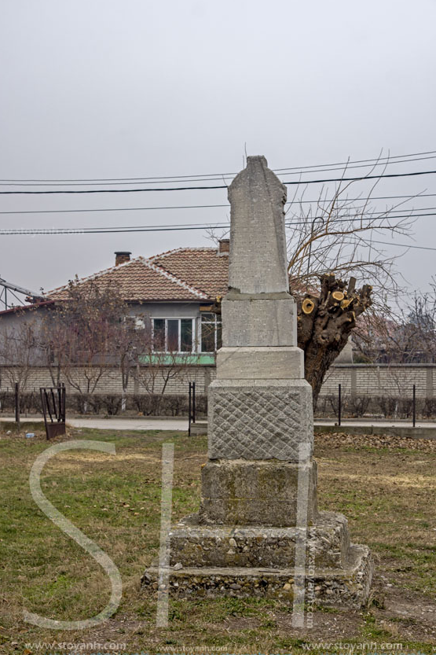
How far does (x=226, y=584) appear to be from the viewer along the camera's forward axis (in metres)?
4.91

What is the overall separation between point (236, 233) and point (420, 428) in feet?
43.0

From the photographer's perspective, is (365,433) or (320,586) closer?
(320,586)

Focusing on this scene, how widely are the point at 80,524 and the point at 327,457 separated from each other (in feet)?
24.8

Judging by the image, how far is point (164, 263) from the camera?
34171 millimetres

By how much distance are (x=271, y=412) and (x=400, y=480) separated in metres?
6.44

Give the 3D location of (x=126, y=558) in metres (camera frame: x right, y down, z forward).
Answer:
(-0.78, 1.97, 6.05)

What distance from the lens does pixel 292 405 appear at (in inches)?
208

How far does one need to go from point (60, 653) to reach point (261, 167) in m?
3.78

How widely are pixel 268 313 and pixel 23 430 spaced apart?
13.2 m

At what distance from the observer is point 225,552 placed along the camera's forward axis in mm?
5023

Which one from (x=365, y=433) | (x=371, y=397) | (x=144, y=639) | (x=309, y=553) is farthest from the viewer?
(x=371, y=397)

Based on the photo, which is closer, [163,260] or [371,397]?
[371,397]

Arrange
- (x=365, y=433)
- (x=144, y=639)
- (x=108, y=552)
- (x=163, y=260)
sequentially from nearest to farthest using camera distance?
(x=144, y=639), (x=108, y=552), (x=365, y=433), (x=163, y=260)

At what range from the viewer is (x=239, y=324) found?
559 centimetres

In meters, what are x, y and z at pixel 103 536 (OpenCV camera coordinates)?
(-1.12, 2.04, 6.93)

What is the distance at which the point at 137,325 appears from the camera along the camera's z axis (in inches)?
1151

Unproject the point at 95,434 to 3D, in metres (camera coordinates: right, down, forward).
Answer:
(-3.06, 2.67, 17.78)

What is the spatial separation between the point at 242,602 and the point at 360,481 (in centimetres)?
646

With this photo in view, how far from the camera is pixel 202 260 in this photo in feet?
111

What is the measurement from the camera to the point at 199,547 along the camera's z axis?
5042 millimetres

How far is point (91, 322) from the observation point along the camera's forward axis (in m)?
28.3

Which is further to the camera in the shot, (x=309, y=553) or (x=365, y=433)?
(x=365, y=433)
